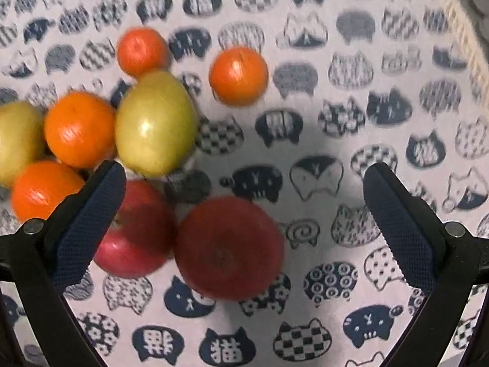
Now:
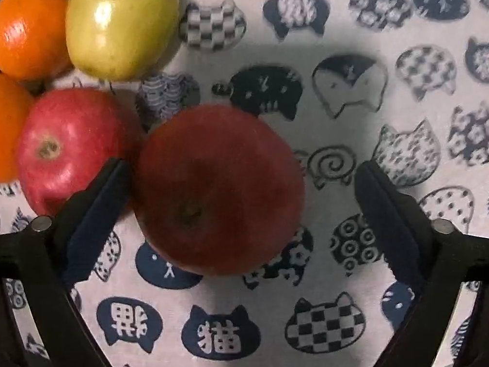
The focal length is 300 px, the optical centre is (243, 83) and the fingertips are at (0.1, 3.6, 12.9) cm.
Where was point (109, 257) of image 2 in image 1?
[143, 297]
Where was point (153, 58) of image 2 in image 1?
[180, 163]
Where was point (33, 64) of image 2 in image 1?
[88, 158]
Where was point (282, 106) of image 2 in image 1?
[268, 194]
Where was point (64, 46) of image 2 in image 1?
[113, 148]
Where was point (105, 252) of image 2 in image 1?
[140, 293]
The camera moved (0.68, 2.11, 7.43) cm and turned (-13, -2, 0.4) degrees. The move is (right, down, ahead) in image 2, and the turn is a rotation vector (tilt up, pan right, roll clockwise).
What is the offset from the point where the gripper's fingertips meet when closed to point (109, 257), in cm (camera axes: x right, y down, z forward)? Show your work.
In image 1: (143, 297)
Lens distortion: large, but it has little effect on this depth
With the camera's turn undone = (143, 297) rotated by (13, 2, -0.4) degrees = (167, 206)
Disparity in x = 167 - 109 = 58 px
Pixels from centre = 167 - 243 = -76 px
Depth = (focal length * move right - pixels from centre * move ahead) / disparity = (300 * 0.68 - (-76) * 7.43) / 58 = (204 - (-564.68)) / 58 = 768.68 / 58 = 13.3 cm
Right of the camera: about -7.4 cm
Down from the camera: about 9.6 cm
From the fingertips = (right, down, depth) - fingertips = (-7.4, 9.6, 13.3) - (0.1, 3.6, 12.9) = (-7.5, 6.0, 0.4) cm
Between the fingers? no
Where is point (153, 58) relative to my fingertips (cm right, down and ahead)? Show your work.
In image 1: (180, 163)
Lens distortion: small
With the camera's turn undone = (180, 163) rotated by (13, 2, -0.4) degrees = (193, 93)
Disparity in x = 193 - 153 = 40 px
Pixels from centre = 193 - 243 = -50 px
Depth = (focal length * move right - pixels from centre * move ahead) / disparity = (300 * 0.68 - (-50) * 7.43) / 40 = (204 - (-371.5)) / 40 = 575.5 / 40 = 14.4 cm
Right of the camera: about -4.5 cm
Down from the camera: about -1.2 cm
From the fingertips = (right, down, depth) - fingertips = (-4.5, -1.2, 14.4) - (0.1, 3.6, 12.9) = (-4.6, -4.8, 1.5) cm
Between the fingers? no
